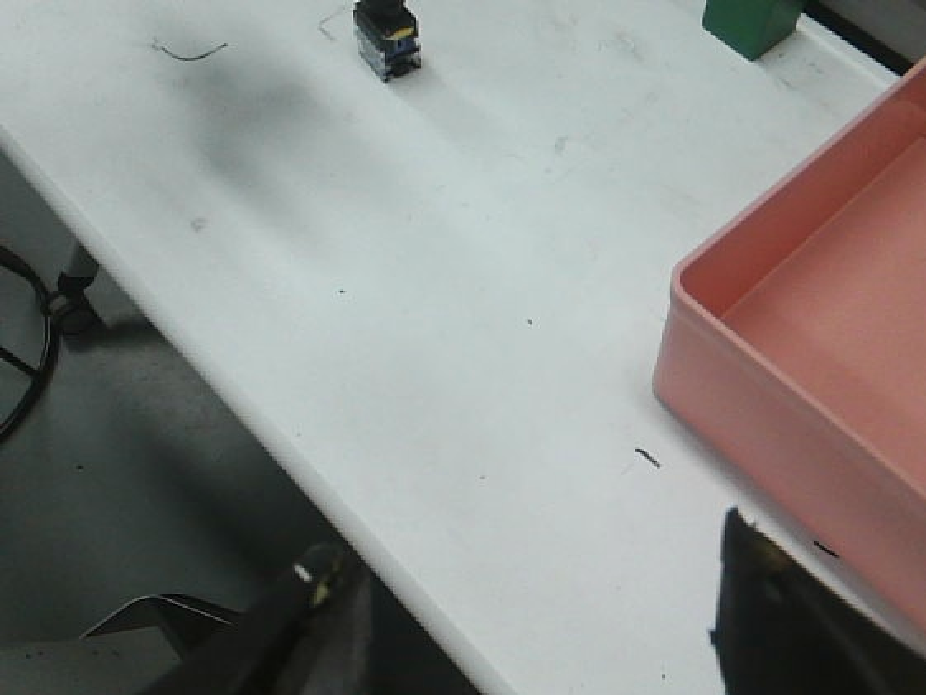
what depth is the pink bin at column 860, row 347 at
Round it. approximately 46 cm
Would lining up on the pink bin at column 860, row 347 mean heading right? yes
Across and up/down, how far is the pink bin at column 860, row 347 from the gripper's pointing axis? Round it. 19 cm right, 8 cm down
